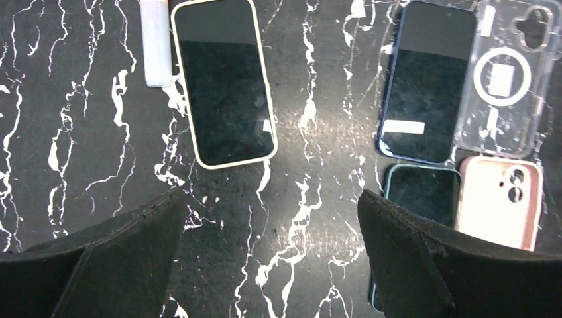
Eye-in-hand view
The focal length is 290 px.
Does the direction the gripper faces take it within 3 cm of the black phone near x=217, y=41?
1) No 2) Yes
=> 1
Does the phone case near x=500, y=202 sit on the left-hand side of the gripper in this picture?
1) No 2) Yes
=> 1
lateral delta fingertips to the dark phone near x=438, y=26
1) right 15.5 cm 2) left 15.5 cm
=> 1
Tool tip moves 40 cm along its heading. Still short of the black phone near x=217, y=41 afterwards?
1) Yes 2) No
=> 2
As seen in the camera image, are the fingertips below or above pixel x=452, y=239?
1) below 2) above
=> 2
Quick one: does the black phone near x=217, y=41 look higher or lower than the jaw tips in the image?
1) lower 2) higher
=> 2
